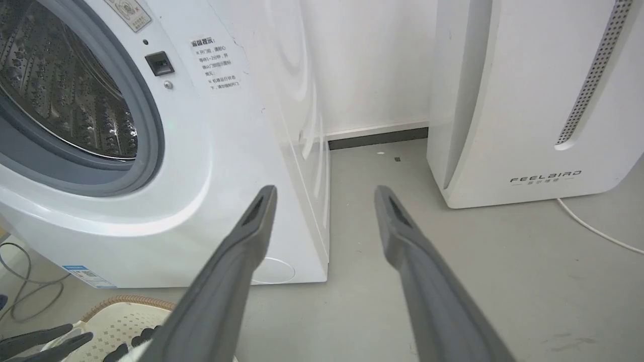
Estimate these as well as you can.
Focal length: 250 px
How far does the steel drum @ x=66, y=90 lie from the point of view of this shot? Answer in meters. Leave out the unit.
0.428
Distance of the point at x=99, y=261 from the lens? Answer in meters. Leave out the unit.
0.513
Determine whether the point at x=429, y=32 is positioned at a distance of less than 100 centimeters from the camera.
Yes.
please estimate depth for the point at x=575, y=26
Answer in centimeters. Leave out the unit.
31.5
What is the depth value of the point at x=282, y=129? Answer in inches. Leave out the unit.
12.5
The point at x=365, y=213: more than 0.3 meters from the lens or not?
Yes.
